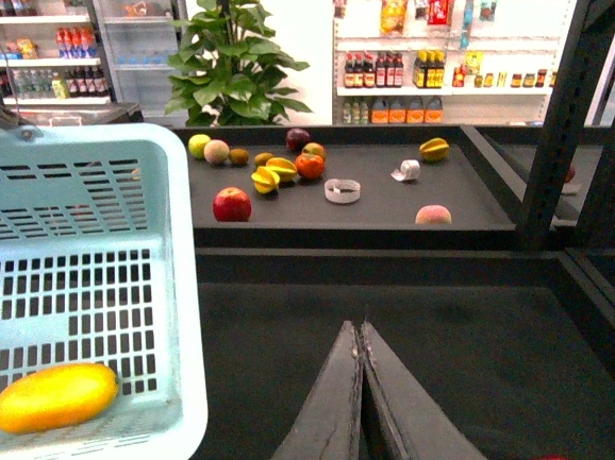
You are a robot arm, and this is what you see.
[request] i need the depth for the dark desk at [450, 329]
Round it. Not visible? Then just say 'n/a'.
[reply] 28 inches.
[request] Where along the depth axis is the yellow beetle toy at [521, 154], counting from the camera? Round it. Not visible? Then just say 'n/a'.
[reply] n/a
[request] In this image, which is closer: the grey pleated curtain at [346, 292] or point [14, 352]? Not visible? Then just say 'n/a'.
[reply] n/a
